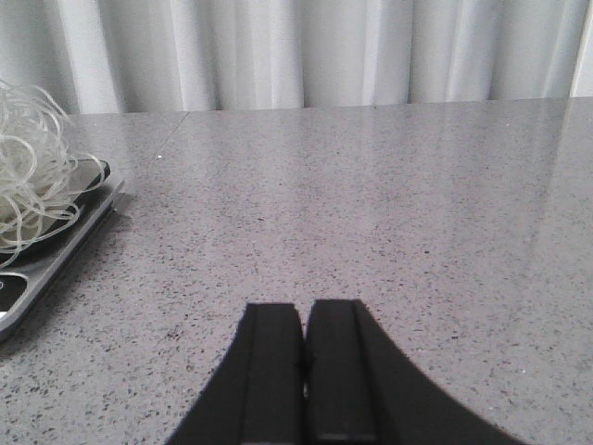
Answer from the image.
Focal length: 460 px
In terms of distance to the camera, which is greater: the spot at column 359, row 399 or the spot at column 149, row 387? spot at column 149, row 387
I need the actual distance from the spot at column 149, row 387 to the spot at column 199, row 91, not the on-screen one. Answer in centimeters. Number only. 54.0
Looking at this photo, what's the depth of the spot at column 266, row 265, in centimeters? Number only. 29.9
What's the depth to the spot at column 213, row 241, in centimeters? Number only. 32.9
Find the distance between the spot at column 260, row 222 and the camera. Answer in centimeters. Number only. 35.3
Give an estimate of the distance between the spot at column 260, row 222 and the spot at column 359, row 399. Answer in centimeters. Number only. 27.9
